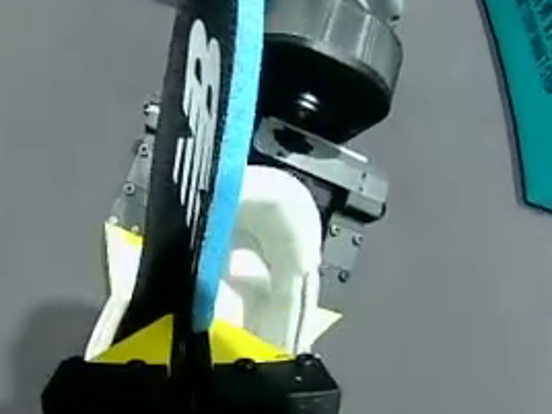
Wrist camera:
1. What's the distance to pixel <136, 73> from the camera position?
27.5 centimeters
2. Quick sanity check: pixel <386, 165> more than 20 centimeters out from the camera?
yes
3. Can you estimate how far pixel <17, 56> is from pixel <412, 91>?
30.7 centimeters
